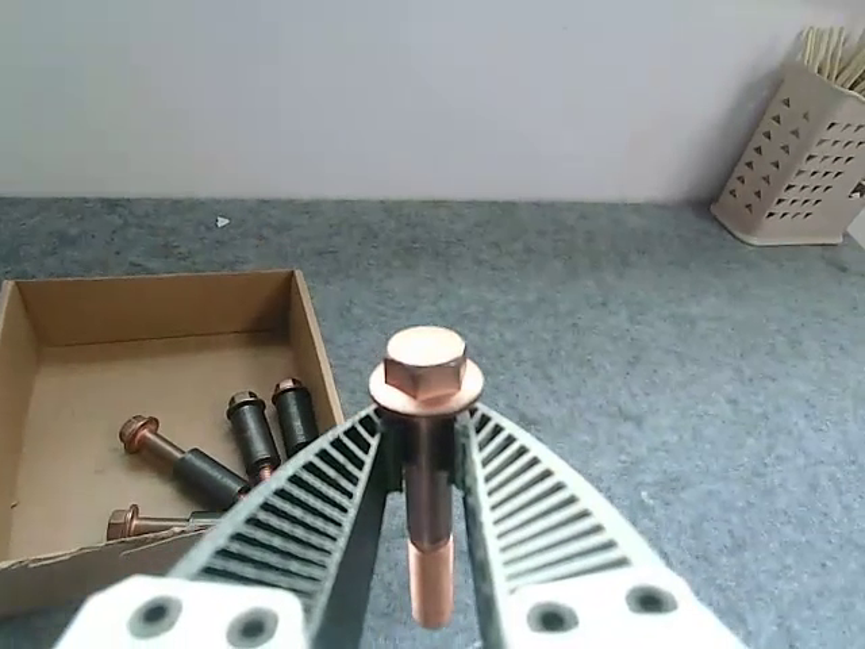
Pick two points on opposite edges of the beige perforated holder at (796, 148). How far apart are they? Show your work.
True span ≈ 15.6 cm
Opposite edges: (767, 244), (852, 92)
Span in the image = √((852 − 767)² + (244 − 92)²) = 174 px
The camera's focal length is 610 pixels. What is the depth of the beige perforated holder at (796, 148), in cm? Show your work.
Depth = focal length × true span / span in the image = 610 × 15.6 / 174 = 54.7 cm
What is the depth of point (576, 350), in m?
0.441
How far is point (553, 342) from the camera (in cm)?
44.2
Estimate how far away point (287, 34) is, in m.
0.406
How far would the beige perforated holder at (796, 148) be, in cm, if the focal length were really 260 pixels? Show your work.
Depth = focal length × true span / span in the image = 260 × 15.6 / 174 = 23.3 cm
